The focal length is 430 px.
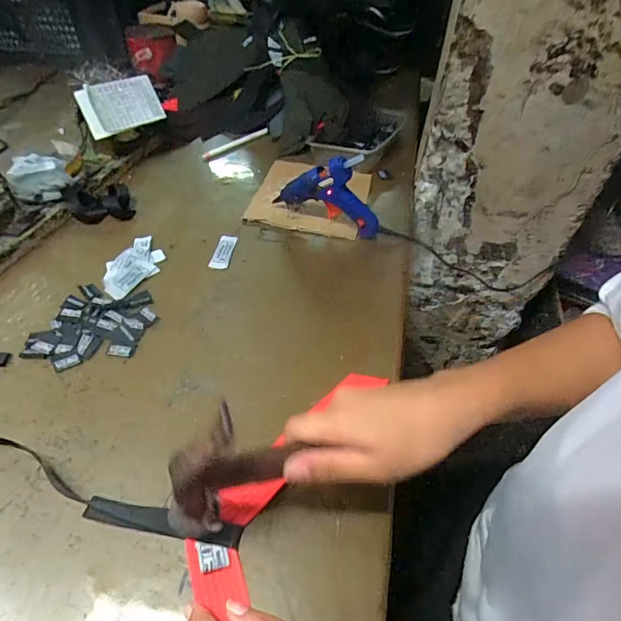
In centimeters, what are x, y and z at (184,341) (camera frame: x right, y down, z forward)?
(-12.7, 3.1, 43.4)

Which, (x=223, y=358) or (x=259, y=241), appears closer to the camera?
(x=223, y=358)

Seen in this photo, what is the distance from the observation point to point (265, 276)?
50.5 centimetres

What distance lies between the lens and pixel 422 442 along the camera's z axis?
0.269m

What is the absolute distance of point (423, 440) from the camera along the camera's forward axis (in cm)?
26.9

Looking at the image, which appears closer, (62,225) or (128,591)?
(128,591)

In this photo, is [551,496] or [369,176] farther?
[369,176]

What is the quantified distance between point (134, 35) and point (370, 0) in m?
0.483

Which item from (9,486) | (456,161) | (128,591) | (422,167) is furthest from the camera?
(422,167)

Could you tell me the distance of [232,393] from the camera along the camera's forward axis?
391mm

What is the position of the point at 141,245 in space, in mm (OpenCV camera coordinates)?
(-206, -80, 527)

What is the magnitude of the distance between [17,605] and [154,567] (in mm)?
85

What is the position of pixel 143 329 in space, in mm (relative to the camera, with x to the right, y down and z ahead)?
(-170, 19, 440)

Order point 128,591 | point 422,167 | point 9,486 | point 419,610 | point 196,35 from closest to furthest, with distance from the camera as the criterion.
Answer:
point 128,591, point 9,486, point 419,610, point 422,167, point 196,35

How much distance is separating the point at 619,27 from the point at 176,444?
547 mm

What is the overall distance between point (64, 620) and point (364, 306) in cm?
36.5

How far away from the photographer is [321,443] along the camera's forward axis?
0.276 metres

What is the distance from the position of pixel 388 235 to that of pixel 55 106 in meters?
0.651

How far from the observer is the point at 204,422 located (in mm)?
369

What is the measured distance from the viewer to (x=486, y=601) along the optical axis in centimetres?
32.9

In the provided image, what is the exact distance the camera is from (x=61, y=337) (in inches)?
16.64

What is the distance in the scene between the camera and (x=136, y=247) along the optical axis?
518 millimetres

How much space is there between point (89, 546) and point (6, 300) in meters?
0.291
